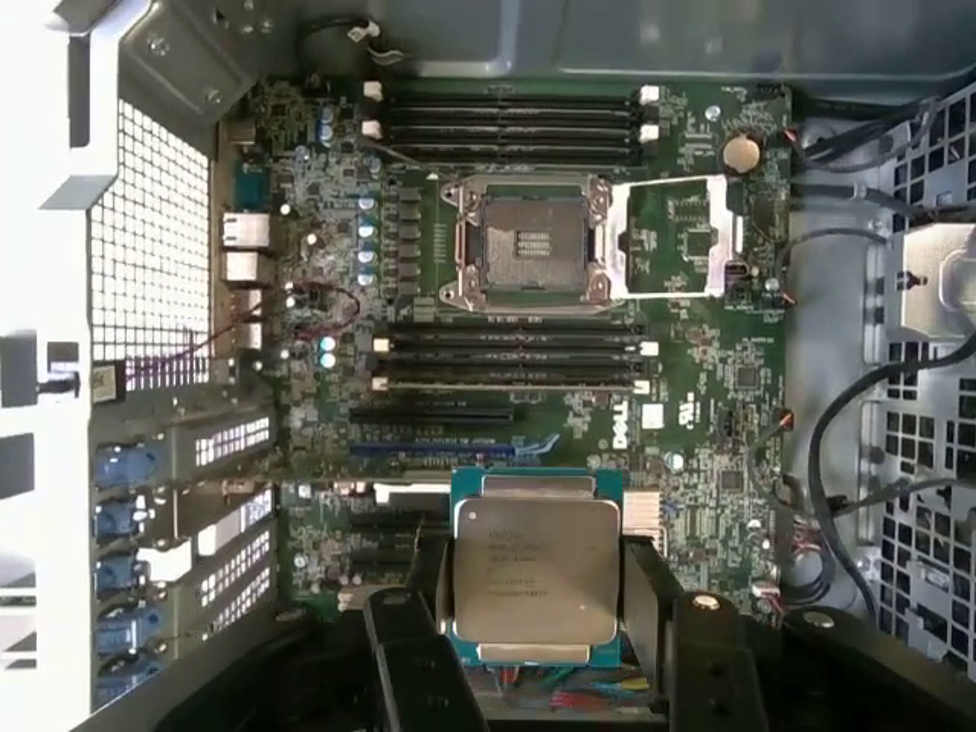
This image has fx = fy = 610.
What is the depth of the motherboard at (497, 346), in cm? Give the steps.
Actual size: about 28.6 cm
Edge pixels: (275, 346), (783, 346)
Apparent size = 783 - 275 = 508 px
Depth = focal length * actual size / apparent size = 610 * 28.6 / 508 = 34.3 cm
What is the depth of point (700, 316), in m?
0.34
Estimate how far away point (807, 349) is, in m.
0.36
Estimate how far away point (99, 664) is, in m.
0.21
